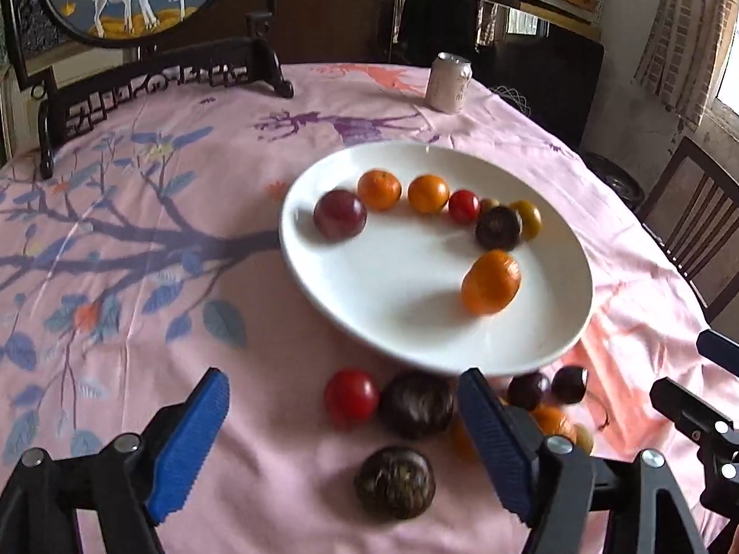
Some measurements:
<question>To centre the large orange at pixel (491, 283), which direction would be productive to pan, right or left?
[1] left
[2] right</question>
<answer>[2]</answer>
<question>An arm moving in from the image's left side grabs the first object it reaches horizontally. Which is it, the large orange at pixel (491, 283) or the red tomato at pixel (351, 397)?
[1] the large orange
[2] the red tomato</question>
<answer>[2]</answer>
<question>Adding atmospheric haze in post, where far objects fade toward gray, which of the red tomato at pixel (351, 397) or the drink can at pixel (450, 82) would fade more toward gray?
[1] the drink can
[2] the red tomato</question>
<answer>[1]</answer>
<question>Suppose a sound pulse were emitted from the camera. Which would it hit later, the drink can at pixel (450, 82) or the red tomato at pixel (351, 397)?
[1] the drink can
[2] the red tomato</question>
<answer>[1]</answer>
